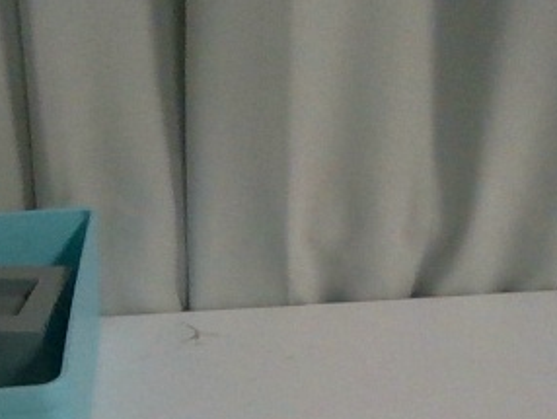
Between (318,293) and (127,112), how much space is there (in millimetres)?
229

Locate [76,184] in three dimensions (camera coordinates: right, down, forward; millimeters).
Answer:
(-152, -19, 584)

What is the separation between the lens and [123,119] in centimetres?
57.3

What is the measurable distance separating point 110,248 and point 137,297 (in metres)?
0.052

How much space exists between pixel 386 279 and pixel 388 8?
225mm

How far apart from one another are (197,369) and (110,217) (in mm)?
137

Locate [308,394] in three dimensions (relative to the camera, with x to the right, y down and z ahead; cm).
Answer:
(2.2, 13.4, 55.2)

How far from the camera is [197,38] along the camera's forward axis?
1.780ft

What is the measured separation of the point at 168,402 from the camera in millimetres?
541

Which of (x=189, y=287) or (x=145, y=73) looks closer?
(x=145, y=73)

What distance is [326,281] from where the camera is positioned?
676mm

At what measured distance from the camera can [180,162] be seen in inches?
23.65

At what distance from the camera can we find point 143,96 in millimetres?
568

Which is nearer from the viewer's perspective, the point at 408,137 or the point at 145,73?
the point at 145,73

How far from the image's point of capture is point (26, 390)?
1.258 feet

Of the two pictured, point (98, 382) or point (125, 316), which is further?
point (125, 316)

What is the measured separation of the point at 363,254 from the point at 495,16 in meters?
0.208

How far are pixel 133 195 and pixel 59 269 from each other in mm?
90

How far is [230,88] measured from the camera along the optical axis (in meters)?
0.561

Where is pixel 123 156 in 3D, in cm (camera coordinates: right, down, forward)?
(-11.6, -3.9, 58.5)

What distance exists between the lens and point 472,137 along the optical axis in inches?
24.55
